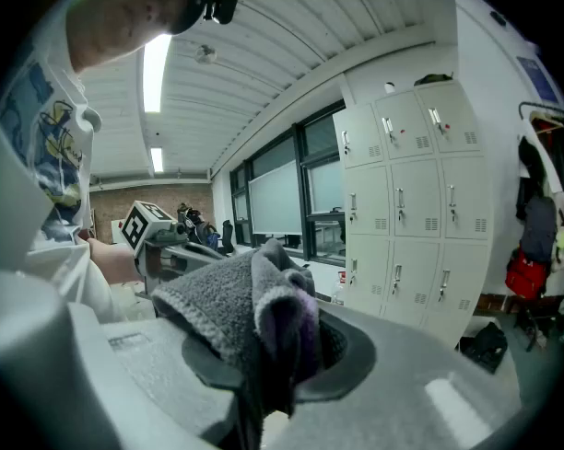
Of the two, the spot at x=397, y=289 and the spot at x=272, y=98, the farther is the spot at x=272, y=98.
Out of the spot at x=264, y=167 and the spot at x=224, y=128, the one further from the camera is the spot at x=264, y=167.
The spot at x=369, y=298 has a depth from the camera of 0.80 meters.
